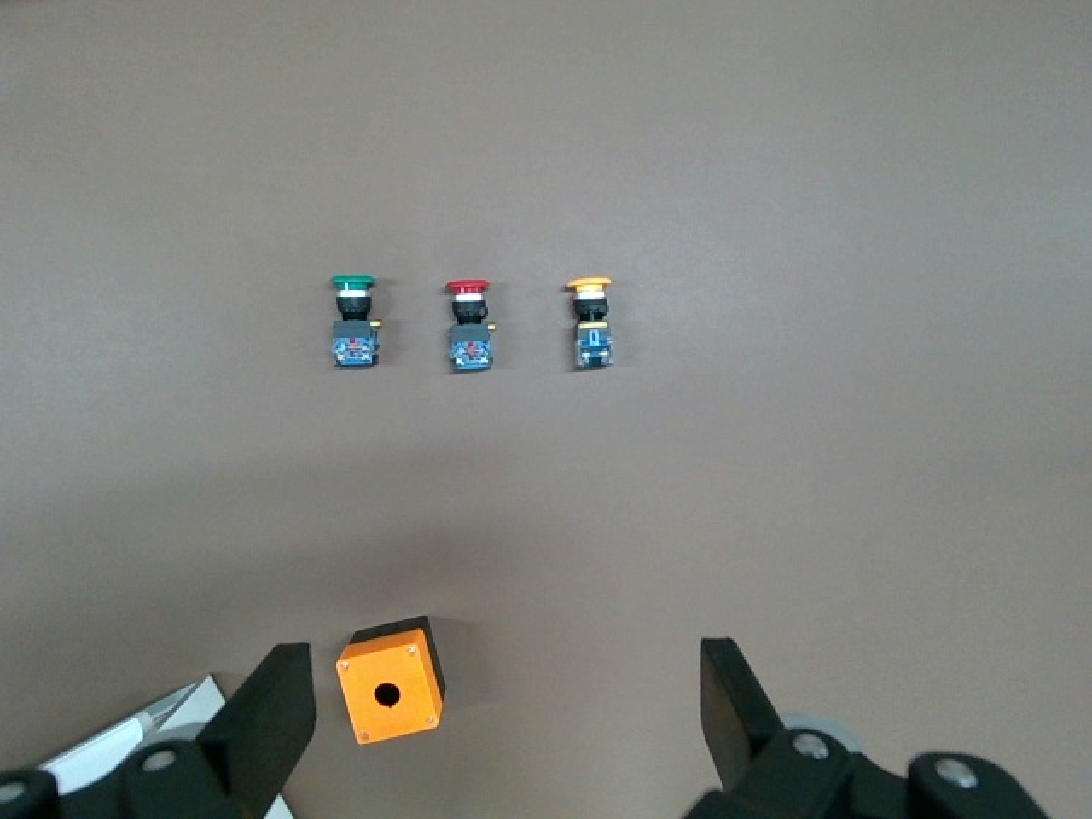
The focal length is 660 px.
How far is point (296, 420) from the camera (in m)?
0.600
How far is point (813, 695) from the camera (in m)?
0.641
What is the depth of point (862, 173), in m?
0.594
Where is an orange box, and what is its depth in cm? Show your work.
Position in the image: (388, 666)
Endpoints: (378, 626), (405, 734)
Apparent span = √((405 - 378)² + (734 - 626)²) = 111 px
Real span ≈ 9.7 cm
Depth = focal length · real span / apparent span = 660 · 9.7 / 111 = 57.7 cm
